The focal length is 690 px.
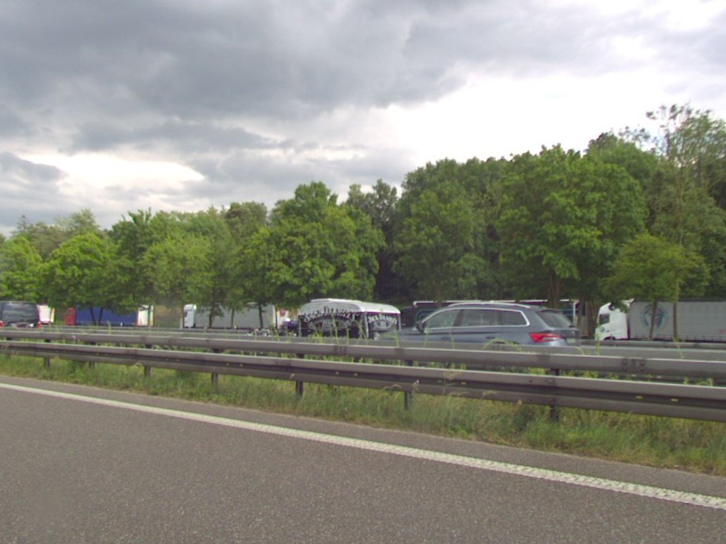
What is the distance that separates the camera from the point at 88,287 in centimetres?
7031

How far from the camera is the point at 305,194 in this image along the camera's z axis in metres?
54.3

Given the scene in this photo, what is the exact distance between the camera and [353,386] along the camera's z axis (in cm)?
928

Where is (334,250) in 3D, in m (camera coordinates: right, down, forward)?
(-2.16, -1.51, 50.46)

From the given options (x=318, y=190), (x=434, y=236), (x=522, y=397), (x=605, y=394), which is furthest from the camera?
(x=318, y=190)

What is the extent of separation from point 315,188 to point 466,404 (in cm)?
4787

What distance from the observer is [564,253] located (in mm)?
38097

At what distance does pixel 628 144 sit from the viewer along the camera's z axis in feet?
262

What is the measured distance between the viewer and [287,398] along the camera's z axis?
953 centimetres

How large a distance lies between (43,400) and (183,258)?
52632mm

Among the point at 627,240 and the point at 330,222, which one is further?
the point at 330,222

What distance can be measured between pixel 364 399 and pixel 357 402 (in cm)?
33

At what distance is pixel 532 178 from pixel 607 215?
4596 mm

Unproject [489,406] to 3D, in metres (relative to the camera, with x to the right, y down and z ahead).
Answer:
(1.72, 1.79, 9.42)

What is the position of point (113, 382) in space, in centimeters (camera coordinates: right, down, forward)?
(-447, 192, 1226)

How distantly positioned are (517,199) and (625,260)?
11.8m

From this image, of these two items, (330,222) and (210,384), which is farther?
(330,222)

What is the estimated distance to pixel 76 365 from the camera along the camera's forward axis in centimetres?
1396

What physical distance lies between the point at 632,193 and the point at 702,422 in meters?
34.4

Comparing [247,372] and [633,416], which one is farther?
[247,372]

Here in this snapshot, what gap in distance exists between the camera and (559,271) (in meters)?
37.1

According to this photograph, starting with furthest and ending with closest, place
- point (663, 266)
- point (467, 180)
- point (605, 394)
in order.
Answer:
1. point (467, 180)
2. point (663, 266)
3. point (605, 394)

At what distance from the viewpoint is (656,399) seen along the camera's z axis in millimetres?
6608
